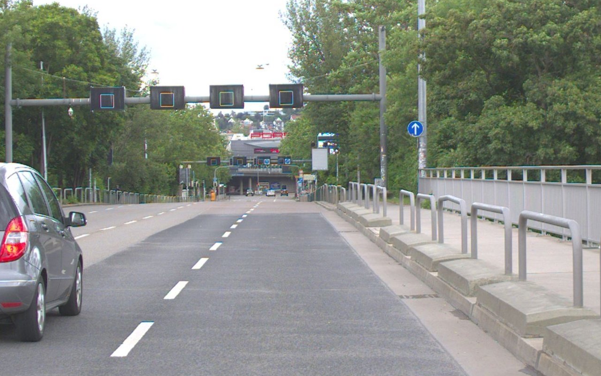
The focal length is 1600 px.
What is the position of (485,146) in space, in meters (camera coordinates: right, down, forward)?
(6.08, -1.37, 52.66)

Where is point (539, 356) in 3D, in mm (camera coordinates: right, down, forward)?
(1856, 1294, 12423)

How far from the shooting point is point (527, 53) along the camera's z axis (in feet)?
179

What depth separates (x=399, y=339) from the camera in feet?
47.5

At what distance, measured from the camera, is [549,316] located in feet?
42.1

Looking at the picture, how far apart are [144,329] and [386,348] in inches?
103

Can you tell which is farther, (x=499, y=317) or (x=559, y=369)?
(x=499, y=317)

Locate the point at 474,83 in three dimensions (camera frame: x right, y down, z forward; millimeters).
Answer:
(6072, -3599, 55778)

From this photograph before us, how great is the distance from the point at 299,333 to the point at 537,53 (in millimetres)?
41625

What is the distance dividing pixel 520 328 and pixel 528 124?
36.2m

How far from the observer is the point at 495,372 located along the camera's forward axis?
477 inches

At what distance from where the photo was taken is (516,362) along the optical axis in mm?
12767

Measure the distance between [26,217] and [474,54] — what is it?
4558 cm

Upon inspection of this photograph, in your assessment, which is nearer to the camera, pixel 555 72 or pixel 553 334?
pixel 553 334

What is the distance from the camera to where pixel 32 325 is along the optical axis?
13.0 meters

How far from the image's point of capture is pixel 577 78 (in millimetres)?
56919

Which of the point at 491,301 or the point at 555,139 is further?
the point at 555,139

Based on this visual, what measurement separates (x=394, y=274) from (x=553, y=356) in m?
11.8

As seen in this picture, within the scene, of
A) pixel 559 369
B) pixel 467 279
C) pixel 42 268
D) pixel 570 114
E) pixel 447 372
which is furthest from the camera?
pixel 570 114

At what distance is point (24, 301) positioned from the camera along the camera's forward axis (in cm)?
1292

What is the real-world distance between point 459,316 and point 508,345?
291cm

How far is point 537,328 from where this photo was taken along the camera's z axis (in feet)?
42.3

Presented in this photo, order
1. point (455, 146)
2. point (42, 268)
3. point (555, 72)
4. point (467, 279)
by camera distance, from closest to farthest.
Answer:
point (42, 268), point (467, 279), point (555, 72), point (455, 146)
